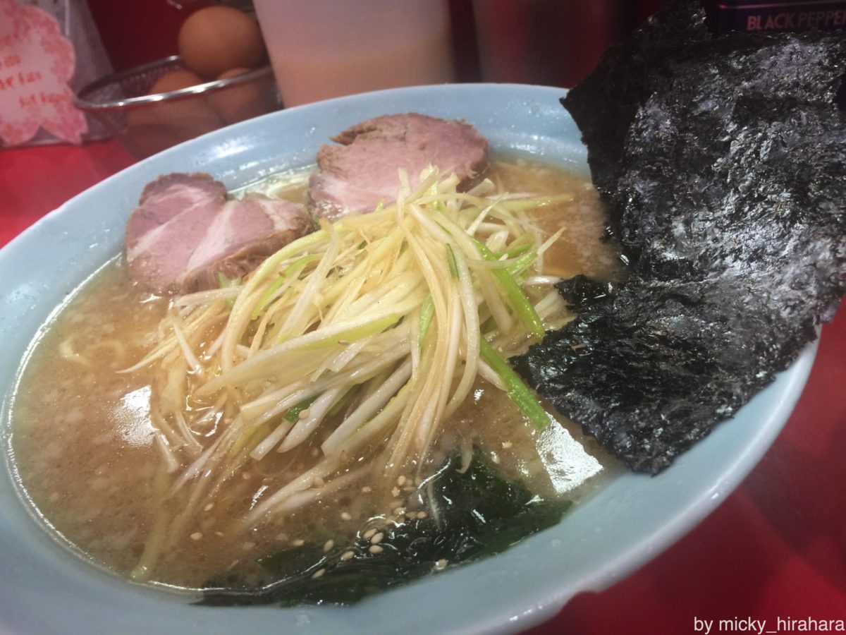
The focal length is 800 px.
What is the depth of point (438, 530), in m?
0.185
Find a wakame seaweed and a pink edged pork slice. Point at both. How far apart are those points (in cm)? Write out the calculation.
Wakame seaweed: pixel (403, 545), depth ~ 18.3 cm
Pink edged pork slice: pixel (203, 233), depth ~ 28.2 cm
Gap in the image plane ~ 10.9 cm
Depth gap = 28.2 - 18.3 = 9.9 cm
Total distance = sqrt(gap in the image plane**2 + depth gap**2) = sqrt(10.9**2 + 9.9**2) = 14.7 cm
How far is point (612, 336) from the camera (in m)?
0.202
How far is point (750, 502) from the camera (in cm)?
19.6
